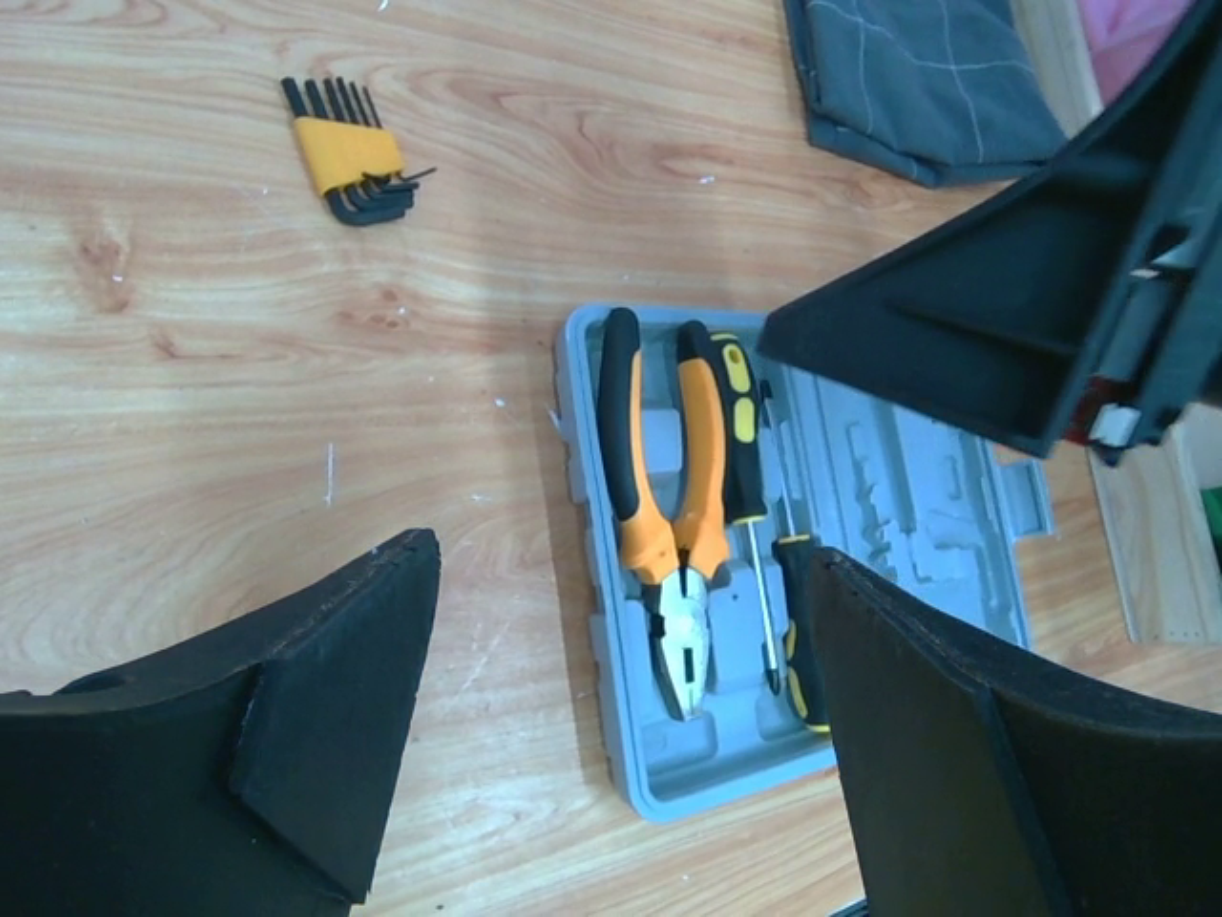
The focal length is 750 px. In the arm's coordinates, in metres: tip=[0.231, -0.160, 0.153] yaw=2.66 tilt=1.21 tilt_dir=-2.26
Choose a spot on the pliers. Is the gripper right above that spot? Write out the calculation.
Pliers: at (676, 554)
Where the gripper would land: (432, 609)
Offset right in the image ≈ 0.087 m
Offset up in the image ≈ 0.025 m
Image right, in the arm's axes = (cos(yaw), sin(yaw)) = (cos(2.66), sin(2.66)) = (-0.886, 0.463)
Image up, in the arm's axes = (-sin(yaw), cos(yaw)) = (-0.463, -0.886)
Move = offset right × image right + offset up × image up = 0.087 × (-0.886, 0.463) + 0.025 × (-0.463, -0.886) = (-0.089, 0.018) m
New position = tip + move = (0.231, -0.160) + (-0.089, 0.018) = (0.142, -0.142) m
Distance to move = √((-0.089)² + 0.018²) = 0.091 m
Lined up (within 0.02 m)? 0.091 ≥ 0.02, so no
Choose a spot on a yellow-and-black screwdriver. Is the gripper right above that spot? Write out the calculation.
Yellow-and-black screwdriver: at (791, 549)
Where the gripper would land: (432, 609)
Offset right in the image ≈ 0.150 m
Offset up in the image ≈ 0.035 m
Image right, in the arm's axes = (cos(yaw), sin(yaw)) = (cos(2.66), sin(2.66)) = (-0.886, 0.463)
Image up, in the arm's axes = (-sin(yaw), cos(yaw)) = (-0.463, -0.886)
Move = offset right × image right + offset up × image up = 0.150 × (-0.886, 0.463) + 0.035 × (-0.463, -0.886) = (-0.149, 0.038) m
New position = tip + move = (0.231, -0.160) + (-0.149, 0.038) = (0.082, -0.122) m
Distance to move = √((-0.149)² + 0.038²) = 0.154 m
Lined up (within 0.02 m)? 0.154 ≥ 0.02, so no
